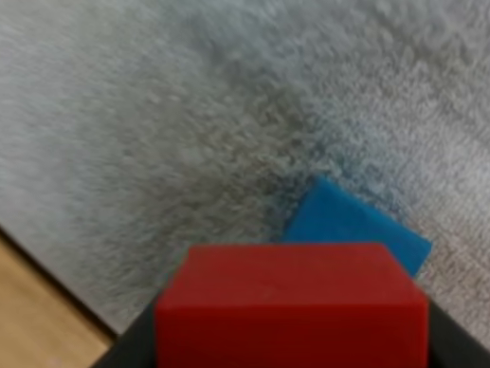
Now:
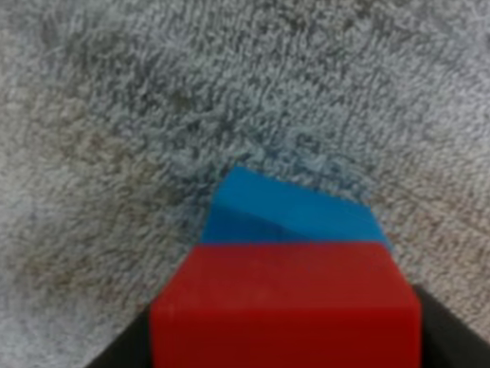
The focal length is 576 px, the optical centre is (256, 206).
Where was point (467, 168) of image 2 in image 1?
[481, 217]
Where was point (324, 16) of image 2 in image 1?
[407, 91]
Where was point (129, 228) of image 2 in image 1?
[228, 203]
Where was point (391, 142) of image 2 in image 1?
[433, 186]
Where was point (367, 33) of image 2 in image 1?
[432, 109]
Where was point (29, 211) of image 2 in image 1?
[160, 174]
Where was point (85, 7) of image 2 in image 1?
[248, 45]
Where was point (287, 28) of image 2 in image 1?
[379, 93]
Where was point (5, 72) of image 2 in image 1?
[176, 73]
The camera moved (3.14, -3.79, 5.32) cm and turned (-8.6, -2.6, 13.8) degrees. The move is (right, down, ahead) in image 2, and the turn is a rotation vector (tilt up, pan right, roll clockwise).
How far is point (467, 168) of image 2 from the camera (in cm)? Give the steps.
In image 1: (481, 217)
Lens distortion: small
Corrected for the turn = (481, 217) rotated by (8.6, 2.6, -13.8) degrees = (501, 71)
Disparity in y = 71 - 168 = -97 px
Pixels from centre = 71 - 206 = -135 px
Depth = (focal length * move down - pixels from centre * move ahead) / disparity = (576 * (-3.79) - (-135) * 5.32) / (-97) = (-2183.04 - (-718.2)) / (-97) = -1464.84 / (-97) = 15.1 cm
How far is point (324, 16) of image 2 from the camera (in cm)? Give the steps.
In image 1: (407, 91)
Lens distortion: small
Corrected for the turn = (407, 91) rotated by (8.6, 2.6, -13.8) degrees = (398, -42)
Disparity in x = 398 - 324 = 74 px
Pixels from centre = 398 - 256 = 142 px
Depth = (focal length * move right - pixels from centre * move ahead) / disparity = (576 * 3.14 - 142 * 5.32) / 74 = (1808.64 - 755.44) / 74 = 1053.2 / 74 = 14.2 cm
